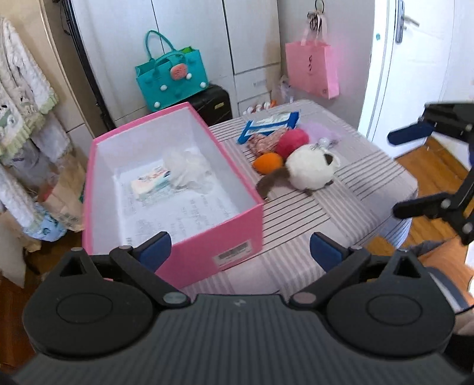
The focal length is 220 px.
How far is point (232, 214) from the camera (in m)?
0.340
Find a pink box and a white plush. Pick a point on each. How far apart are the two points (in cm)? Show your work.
Pink box: pixel (222, 235), depth ≈ 22.0 cm
White plush: pixel (310, 171), depth ≈ 32.6 cm
Difference in the image plane ≈ 14.4 cm
Depth difference = 32.6 - 22.0 = 10.6 cm
Straight-line distance = √(difference in the image plane² + depth difference²) = √(14.4² + 10.6²) = 17.9 cm
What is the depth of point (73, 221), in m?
0.862
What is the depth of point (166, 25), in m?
0.798
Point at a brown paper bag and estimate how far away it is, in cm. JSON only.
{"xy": [61, 199], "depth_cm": 78.2}
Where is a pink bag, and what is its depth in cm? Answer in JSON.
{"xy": [310, 60], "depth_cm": 92.9}
